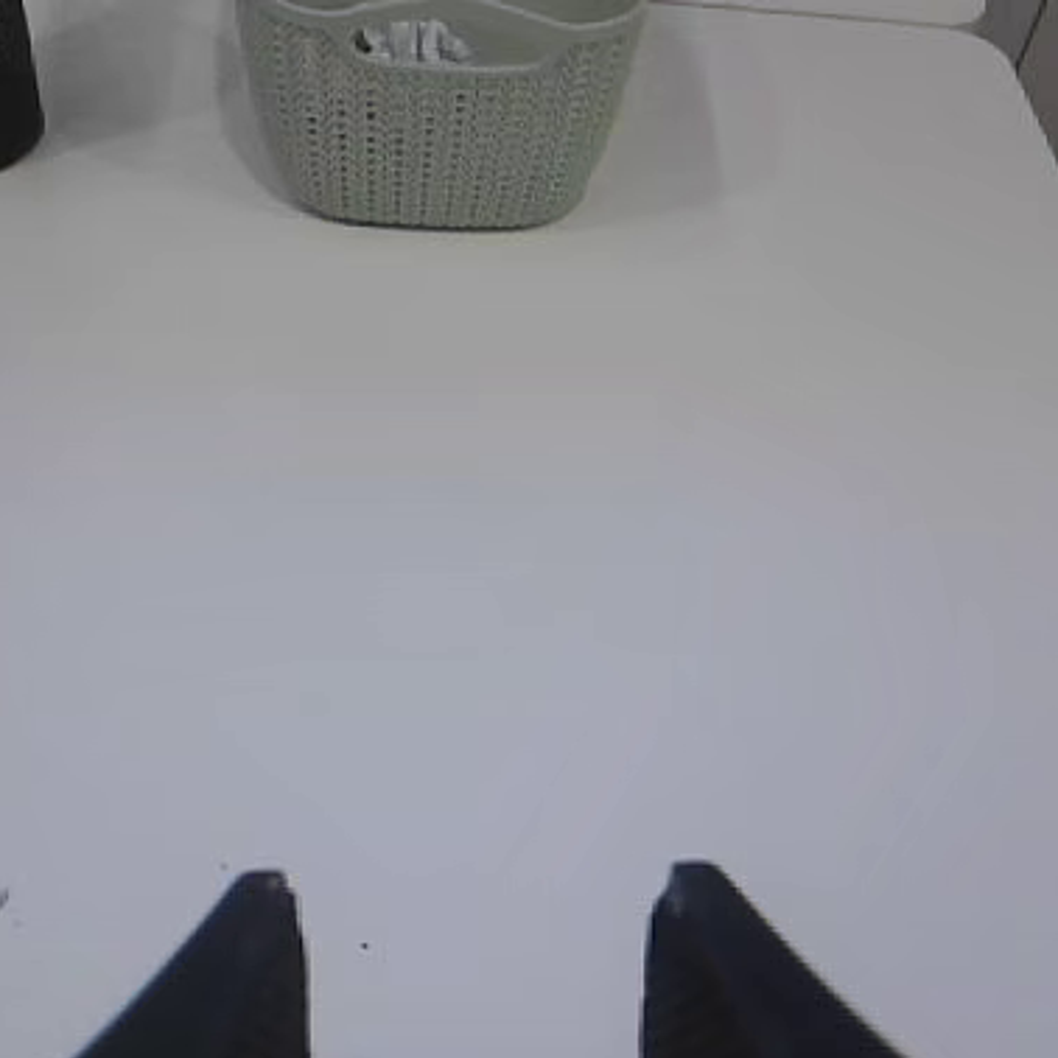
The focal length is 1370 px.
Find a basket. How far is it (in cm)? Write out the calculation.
Pixel: (488, 138)
Endpoints: (258, 114), (614, 114)
Size in pixels = 614 - 258 = 356 px
Actual size ≈ 13.4 cm
Distance = focal length · actual size / size in pixels = 1370 · 13.4 / 356 = 51.6 cm
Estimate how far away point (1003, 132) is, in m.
0.63
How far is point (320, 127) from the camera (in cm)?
50.8
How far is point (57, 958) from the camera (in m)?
0.35
